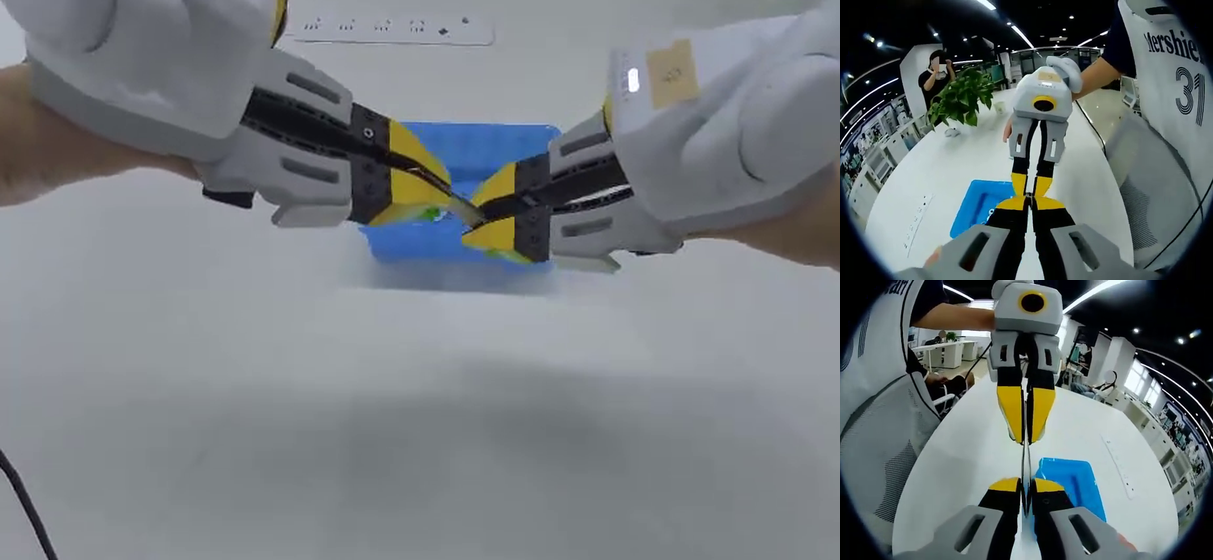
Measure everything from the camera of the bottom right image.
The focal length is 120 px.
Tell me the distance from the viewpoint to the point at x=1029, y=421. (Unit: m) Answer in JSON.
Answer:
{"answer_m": 0.10}
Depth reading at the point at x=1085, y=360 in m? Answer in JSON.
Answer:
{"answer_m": 2.09}
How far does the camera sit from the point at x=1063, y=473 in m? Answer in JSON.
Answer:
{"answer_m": 0.26}
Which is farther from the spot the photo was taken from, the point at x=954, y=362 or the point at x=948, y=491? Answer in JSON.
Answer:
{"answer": "point at x=954, y=362"}
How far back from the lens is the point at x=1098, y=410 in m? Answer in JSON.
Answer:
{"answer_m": 0.69}
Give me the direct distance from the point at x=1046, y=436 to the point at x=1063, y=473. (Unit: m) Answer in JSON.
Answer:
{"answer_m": 0.13}
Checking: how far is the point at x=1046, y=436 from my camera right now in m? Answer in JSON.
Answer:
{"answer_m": 0.36}
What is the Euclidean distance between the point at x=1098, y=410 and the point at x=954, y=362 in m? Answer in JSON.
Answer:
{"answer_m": 3.47}
